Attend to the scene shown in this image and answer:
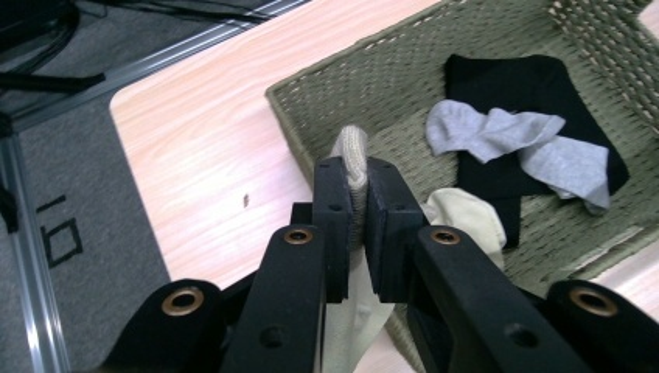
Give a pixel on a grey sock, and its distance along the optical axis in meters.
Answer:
(498,132), 0.363 meters

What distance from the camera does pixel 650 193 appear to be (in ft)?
1.206

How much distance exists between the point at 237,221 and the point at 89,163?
101.5 cm

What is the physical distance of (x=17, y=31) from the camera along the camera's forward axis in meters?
1.188

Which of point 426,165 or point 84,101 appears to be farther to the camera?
point 84,101

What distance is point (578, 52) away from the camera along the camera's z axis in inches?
16.57

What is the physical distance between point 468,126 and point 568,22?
199mm

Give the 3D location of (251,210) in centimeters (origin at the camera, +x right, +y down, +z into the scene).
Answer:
(-9.1, 2.8, 39.1)

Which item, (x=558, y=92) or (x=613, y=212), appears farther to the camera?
(x=558, y=92)

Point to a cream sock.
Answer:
(352, 148)

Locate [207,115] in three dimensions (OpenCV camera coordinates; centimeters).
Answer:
(-15.5, -9.0, 42.8)

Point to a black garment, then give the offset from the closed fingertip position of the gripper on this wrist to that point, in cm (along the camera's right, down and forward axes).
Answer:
[513,83], offset (21.1, -12.6, 29.1)

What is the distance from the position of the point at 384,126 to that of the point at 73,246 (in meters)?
1.104

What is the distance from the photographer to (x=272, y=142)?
1.356 feet

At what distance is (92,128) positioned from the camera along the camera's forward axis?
1153 mm

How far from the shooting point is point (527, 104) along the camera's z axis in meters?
0.392

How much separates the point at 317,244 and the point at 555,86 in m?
0.443

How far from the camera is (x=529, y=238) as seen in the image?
360mm

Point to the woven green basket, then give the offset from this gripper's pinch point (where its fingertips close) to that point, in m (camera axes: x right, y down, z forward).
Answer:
(311, 106), offset (-0.029, -0.086, 0.242)

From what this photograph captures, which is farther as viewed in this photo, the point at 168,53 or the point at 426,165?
the point at 168,53

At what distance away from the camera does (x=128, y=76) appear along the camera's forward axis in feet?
4.042
